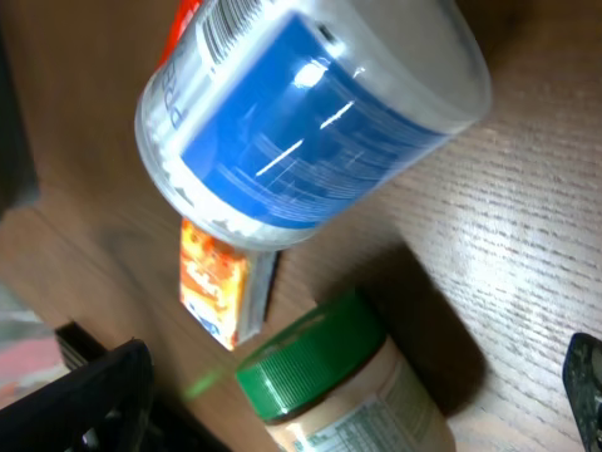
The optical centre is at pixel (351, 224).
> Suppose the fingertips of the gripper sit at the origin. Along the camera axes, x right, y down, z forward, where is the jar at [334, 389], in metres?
(-0.006, 0.028, 0.059)
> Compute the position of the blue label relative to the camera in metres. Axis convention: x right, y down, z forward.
(-0.014, -0.029, 0.097)
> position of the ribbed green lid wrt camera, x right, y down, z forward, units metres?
(-0.016, 0.051, 0.155)
